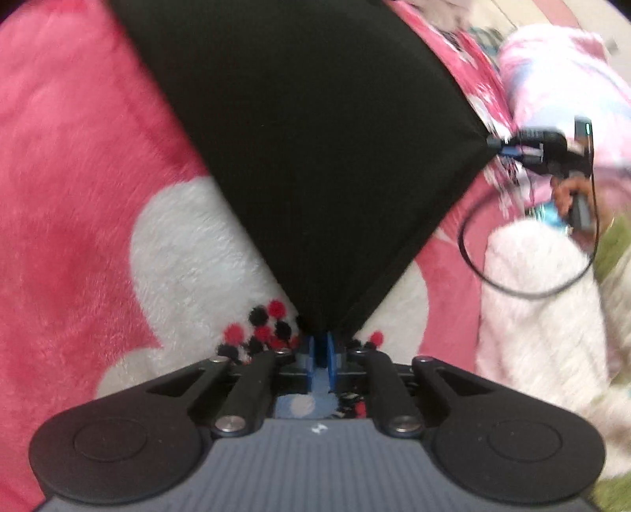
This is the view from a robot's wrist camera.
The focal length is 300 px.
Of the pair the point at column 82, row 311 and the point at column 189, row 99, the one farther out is the point at column 189, row 99.
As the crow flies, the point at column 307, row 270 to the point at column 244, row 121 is 96 millimeters.
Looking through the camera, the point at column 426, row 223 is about 239 millimeters away.
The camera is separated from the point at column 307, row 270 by 166 millimeters.
